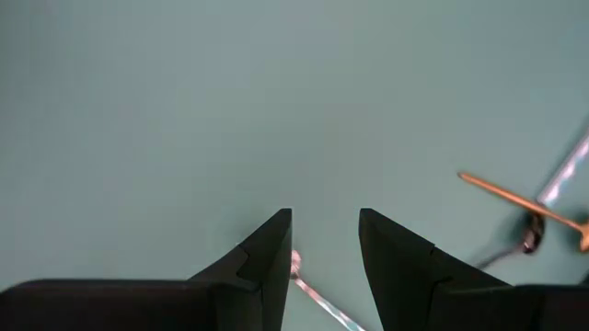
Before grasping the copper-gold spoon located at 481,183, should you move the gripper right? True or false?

True

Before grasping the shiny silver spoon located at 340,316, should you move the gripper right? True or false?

True

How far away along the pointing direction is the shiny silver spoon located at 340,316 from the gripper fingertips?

For the fingertips to be even with the shiny silver spoon located at 340,316, the arm must advance 109 mm.

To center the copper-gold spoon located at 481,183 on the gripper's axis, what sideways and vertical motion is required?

The in-plane displacement from the gripper axis to the copper-gold spoon located at 481,183 amounts to 170 mm to the right and 57 mm down.

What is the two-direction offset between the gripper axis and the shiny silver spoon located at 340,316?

To center the shiny silver spoon located at 340,316 on the tool axis, the gripper moves 29 mm to the right and 162 mm down.

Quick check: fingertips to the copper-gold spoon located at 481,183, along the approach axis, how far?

The remaining forward travel before the fingers are even with the copper-gold spoon located at 481,183 is 171 mm.

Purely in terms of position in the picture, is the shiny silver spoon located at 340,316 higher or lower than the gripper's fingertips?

In the picture, the shiny silver spoon located at 340,316 appears lower than the gripper's fingertips.

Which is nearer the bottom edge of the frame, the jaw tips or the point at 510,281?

The point at 510,281 is nearer the bottom of the frame than the jaw tips.

